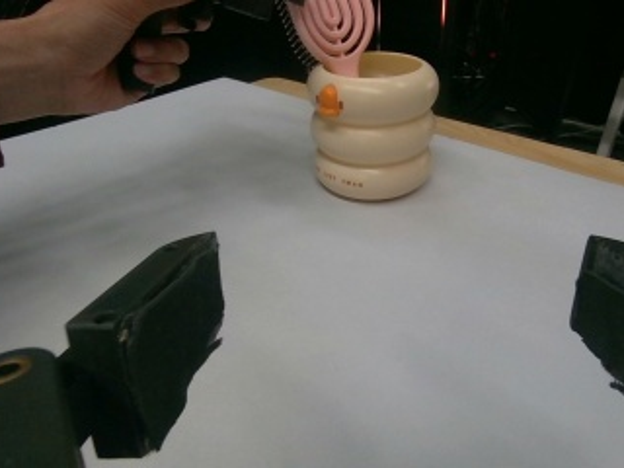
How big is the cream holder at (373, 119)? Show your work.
Physical size ≈ 9.5 cm
Edge pixels: (312, 132), (434, 119)
Size in the image = √((434 − 312)² + (132 − 119)²) = 123 px
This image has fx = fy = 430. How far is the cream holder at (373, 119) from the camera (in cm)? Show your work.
Distance = focal length × physical size / size in the image = 430 × 9.5 / 123 = 33.2 cm
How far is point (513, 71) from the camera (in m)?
1.924
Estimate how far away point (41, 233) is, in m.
0.325
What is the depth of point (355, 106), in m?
0.296
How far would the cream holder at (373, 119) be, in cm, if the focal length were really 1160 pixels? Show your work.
Distance = focal length × physical size / size in the image = 1160 × 9.5 / 123 = 89.6 cm
